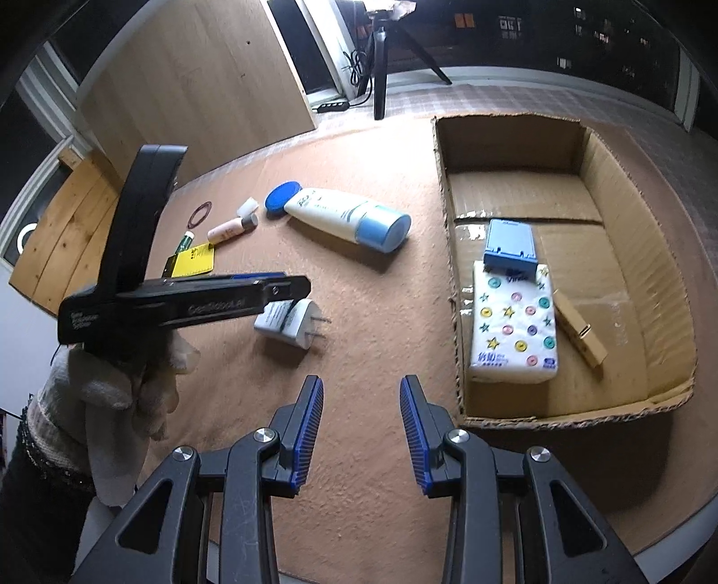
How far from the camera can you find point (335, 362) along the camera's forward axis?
206mm

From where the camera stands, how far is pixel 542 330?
0.432 ft

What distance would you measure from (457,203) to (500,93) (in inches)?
13.14

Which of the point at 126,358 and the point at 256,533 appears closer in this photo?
the point at 256,533

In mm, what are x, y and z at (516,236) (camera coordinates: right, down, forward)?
(117, -54, 176)

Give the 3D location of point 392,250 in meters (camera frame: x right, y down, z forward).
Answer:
(0.029, -0.050, 0.235)

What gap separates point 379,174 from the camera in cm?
28.8

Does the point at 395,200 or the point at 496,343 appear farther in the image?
the point at 395,200

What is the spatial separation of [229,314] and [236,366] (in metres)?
0.108

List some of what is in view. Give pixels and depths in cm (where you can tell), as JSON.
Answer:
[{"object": "cardboard box", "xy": [449, 252]}, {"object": "wooden clothespin", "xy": [579, 330], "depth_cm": 13.5}, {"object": "adapter", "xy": [292, 325], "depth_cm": 19.9}, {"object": "blue plastic case", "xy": [512, 243], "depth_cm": 16.8}, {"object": "patterned tissue pack", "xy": [514, 328], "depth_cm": 13.8}, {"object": "tan mat", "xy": [382, 342], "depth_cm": 20.2}]

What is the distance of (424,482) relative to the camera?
0.217ft

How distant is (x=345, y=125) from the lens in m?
0.378

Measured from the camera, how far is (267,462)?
69mm

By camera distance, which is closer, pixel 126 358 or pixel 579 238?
pixel 126 358

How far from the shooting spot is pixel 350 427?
18.0 centimetres

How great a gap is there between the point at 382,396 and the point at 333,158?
30.6 cm

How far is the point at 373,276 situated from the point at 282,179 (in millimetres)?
230

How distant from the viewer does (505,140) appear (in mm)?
205
